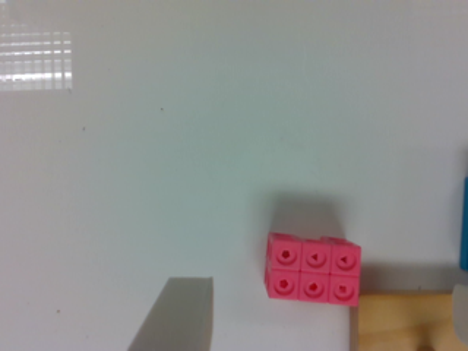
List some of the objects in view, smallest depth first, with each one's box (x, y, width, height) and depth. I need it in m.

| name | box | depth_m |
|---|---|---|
| pink cube block | [266, 233, 35, 39] | 0.296 |
| pink cube block | [301, 240, 31, 33] | 0.297 |
| pink cube block | [298, 272, 33, 31] | 0.297 |
| pink cube block | [322, 237, 39, 39] | 0.297 |
| pink cube block | [265, 268, 35, 32] | 0.298 |
| pink cube block | [329, 275, 31, 31] | 0.299 |

